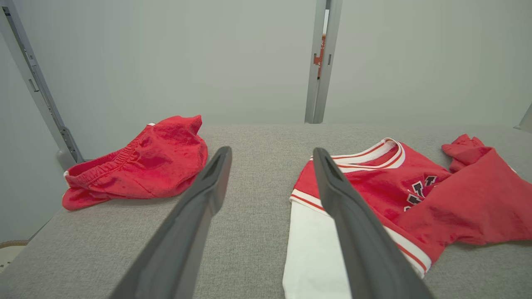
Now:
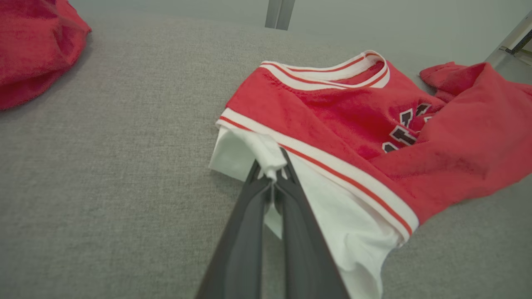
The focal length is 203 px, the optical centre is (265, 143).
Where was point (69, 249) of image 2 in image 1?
[223, 270]
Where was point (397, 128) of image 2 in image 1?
[410, 195]
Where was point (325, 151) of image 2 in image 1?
hidden
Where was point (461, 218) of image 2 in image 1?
[478, 262]
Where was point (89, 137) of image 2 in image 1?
[221, 209]
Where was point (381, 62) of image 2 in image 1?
[397, 145]
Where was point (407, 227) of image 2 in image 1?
[421, 264]
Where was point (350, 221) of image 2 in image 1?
hidden
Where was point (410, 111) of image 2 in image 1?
[419, 183]
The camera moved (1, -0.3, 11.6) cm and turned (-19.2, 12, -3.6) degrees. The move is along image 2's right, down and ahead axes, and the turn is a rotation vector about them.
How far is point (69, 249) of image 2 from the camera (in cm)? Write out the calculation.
Same point in image 1: (223, 270)
Lens distortion: too large to triangulate
Depth by eye: about 9.9 cm
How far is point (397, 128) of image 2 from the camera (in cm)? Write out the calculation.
Same point in image 1: (410, 195)
Lens distortion: small
Corrected for the turn = (410, 195) rotated by (19.2, -12, 3.6) degrees = (349, 130)
Disparity in x = 349 - 397 = -48 px
Pixels from centre = 349 - 265 = 84 px
Depth = (focal length * move right - pixels from centre * move ahead) / disparity = (203 * 1 - 84 * 11.6) / (-48) = (203 - 974.4) / (-48) = -771.4 / (-48) = 16.1 cm
